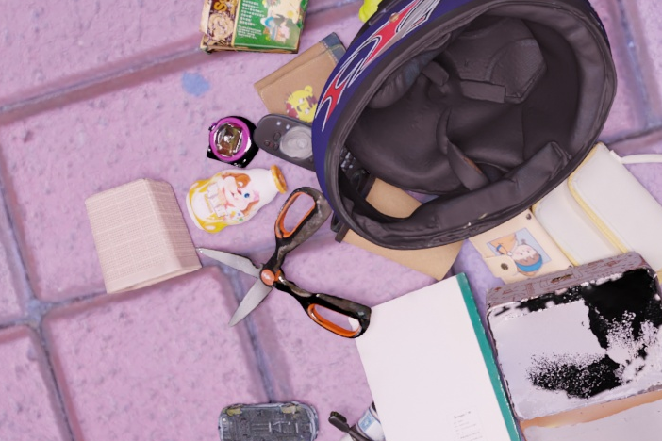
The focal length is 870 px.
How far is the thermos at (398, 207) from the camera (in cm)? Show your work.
Edge pixels: (365, 203), (461, 248)
Real size across the line of sight: about 11.8 cm
Size in the image = sqrt((461 - 365)^2 + (248 - 203)^2) = 106 px
Distance = focal length * real size / size in the image = 870 * 11.8 / 106 = 96.8 cm
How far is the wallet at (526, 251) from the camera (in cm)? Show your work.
Edge pixels: (488, 268), (551, 236)
Real size across the line of sight: about 7.6 cm
Size in the image = sqrt((551 - 488)^2 + (268 - 236)^2) = 71 px
Distance = focal length * real size / size in the image = 870 * 7.6 / 71 = 93.1 cm
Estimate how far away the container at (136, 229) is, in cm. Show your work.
Edge pixels: (125, 183), (157, 283)
Real size across the line of sight: about 11.9 cm
Size in the image = sqrt((157 - 125)^2 + (283 - 183)^2) = 105 px
Distance = focal length * real size / size in the image = 870 * 11.9 / 105 = 98.6 cm
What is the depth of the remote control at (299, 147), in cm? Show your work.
Edge pixels: (254, 130), (368, 175)
Real size across the line of sight: about 13.9 cm
Size in the image = sqrt((368 - 254)^2 + (175 - 130)^2) = 123 px
Distance = focal length * real size / size in the image = 870 * 13.9 / 123 = 98.3 cm
